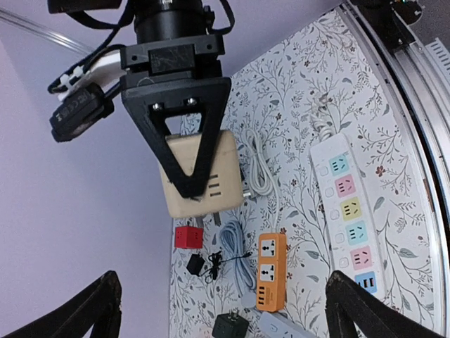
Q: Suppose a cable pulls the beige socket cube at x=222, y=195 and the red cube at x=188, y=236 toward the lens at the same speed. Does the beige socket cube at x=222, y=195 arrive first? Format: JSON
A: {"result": "yes"}
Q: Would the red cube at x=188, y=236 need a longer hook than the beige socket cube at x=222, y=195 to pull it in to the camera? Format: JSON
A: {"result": "yes"}
